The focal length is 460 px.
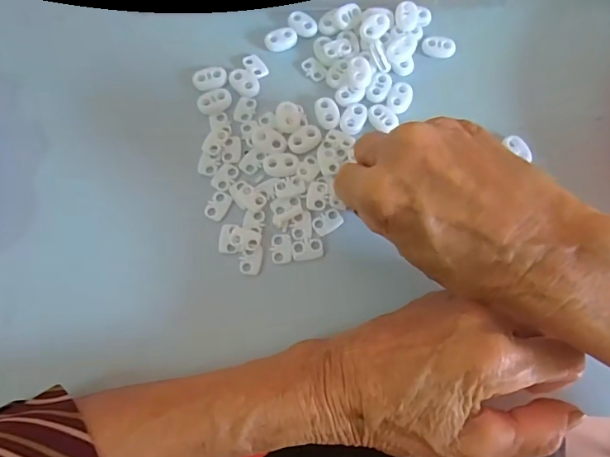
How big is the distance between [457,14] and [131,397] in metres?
0.308

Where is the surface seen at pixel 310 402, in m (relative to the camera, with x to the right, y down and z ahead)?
(0.003, 0.080, 0.212)

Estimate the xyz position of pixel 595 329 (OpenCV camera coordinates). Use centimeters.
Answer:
(11.0, 3.8, 16.8)

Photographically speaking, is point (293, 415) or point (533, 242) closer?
point (533, 242)

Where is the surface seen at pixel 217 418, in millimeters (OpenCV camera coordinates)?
(-39, 86, 212)

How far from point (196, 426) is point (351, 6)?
0.885ft

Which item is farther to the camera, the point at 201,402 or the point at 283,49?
the point at 283,49

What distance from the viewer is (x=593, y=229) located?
0.172 metres

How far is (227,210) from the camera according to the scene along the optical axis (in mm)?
284

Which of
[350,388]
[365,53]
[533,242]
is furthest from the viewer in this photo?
[365,53]

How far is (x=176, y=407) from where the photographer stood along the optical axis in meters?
0.220

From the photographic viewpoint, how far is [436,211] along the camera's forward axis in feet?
0.613

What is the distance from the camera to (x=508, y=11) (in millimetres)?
315

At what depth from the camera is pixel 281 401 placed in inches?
8.41

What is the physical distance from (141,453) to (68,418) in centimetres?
3.8

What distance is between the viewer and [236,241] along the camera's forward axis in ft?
0.900

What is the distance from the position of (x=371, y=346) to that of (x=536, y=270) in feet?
0.266

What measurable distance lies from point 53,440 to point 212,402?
0.068 m

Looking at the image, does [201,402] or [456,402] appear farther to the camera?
[201,402]

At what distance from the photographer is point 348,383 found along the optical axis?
21.0 centimetres

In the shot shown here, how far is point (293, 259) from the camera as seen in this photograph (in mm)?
273

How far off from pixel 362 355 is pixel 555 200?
0.108 meters

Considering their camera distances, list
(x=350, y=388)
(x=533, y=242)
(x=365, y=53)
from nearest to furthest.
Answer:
(x=533, y=242)
(x=350, y=388)
(x=365, y=53)
